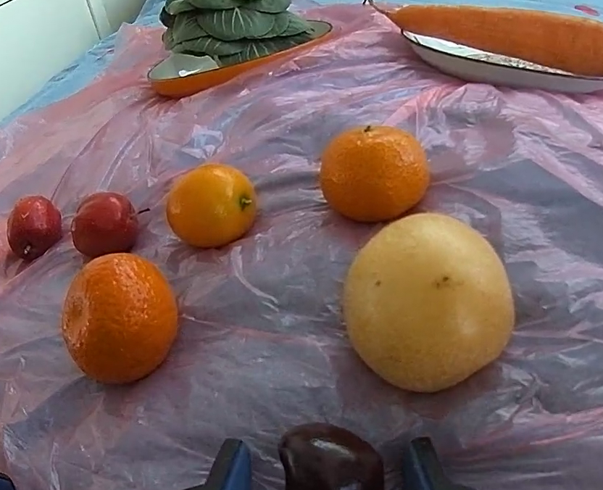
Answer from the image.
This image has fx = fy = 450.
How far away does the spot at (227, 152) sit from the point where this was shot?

About 237 millimetres.

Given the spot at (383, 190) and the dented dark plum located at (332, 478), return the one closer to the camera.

The dented dark plum located at (332, 478).

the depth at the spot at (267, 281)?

About 163 millimetres.

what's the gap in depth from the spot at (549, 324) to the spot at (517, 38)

About 158 millimetres.

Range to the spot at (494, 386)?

About 113 millimetres.

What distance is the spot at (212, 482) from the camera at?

About 88 millimetres.

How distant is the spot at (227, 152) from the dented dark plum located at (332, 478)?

About 183 millimetres.

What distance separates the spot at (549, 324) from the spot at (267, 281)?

About 99 millimetres.

